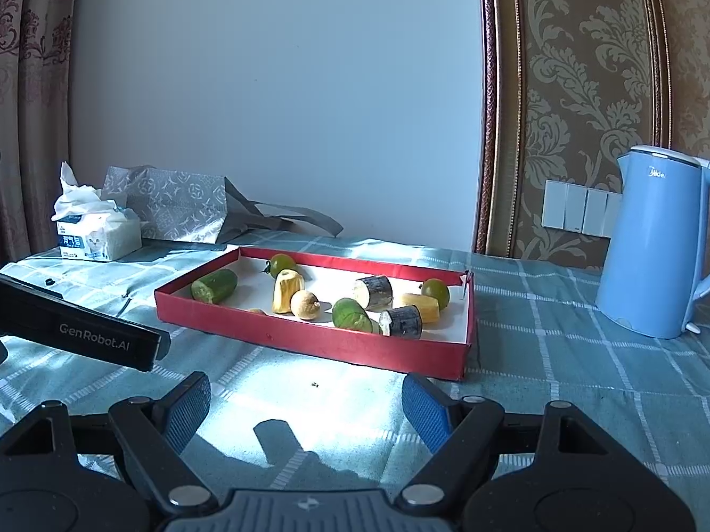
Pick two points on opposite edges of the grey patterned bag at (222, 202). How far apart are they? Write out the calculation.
True size ≈ 10.6 cm
Edges: (217, 242), (226, 178)
Size in pixels = √((226 − 217)² + (242 − 178)²) = 65 px
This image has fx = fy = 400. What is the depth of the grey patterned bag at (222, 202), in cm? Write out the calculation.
Depth = focal length × true size / size in pixels = 400 × 10.6 / 65 = 65.2 cm
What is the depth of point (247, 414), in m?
0.277
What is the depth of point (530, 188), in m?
0.645
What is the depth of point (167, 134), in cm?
99.8
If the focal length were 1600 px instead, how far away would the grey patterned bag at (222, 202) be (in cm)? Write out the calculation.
Depth = focal length × true size / size in pixels = 1600 × 10.6 / 65 = 260.9 cm
